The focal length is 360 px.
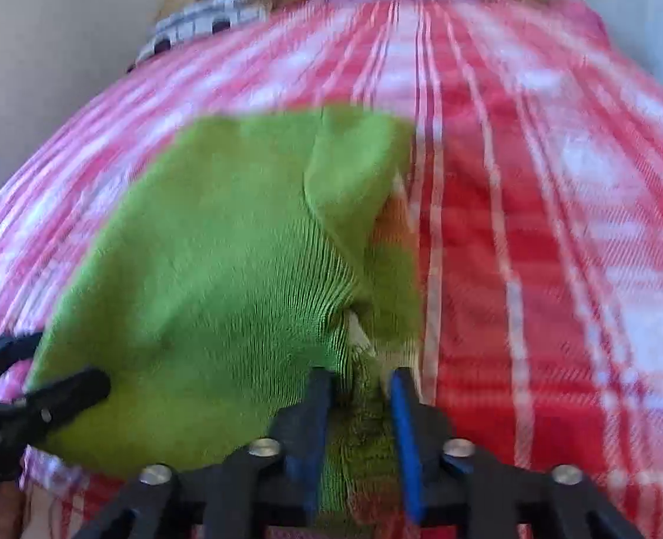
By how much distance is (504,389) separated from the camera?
0.425 feet

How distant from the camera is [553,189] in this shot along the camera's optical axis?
214 mm

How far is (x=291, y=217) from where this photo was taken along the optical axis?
160mm

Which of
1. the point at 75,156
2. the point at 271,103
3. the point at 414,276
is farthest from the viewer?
the point at 75,156

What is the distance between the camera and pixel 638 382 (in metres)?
0.110

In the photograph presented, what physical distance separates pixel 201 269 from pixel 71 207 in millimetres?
352

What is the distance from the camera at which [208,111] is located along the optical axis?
435 millimetres

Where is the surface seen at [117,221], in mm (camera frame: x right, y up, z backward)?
(-129, 30, -188)

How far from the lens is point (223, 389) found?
13.1 centimetres

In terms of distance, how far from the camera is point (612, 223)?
182 mm

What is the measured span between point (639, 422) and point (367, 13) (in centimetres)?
99.4

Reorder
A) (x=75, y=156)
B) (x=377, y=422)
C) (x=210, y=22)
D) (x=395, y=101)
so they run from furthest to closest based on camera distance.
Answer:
(x=210, y=22) → (x=75, y=156) → (x=395, y=101) → (x=377, y=422)

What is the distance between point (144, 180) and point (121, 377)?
138mm

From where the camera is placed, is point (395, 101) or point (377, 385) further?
point (395, 101)

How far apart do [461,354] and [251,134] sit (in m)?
0.212

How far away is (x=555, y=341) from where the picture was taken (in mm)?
140

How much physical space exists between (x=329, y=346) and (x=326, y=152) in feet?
0.425

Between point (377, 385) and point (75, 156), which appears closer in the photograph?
point (377, 385)

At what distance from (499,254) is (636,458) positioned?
13.1cm

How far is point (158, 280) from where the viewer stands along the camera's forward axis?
161 mm

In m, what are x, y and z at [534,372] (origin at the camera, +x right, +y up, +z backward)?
(0.086, -0.043, -0.132)

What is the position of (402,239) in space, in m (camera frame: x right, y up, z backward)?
(0.034, 0.015, -0.172)

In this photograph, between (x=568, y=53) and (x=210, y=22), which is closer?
(x=568, y=53)
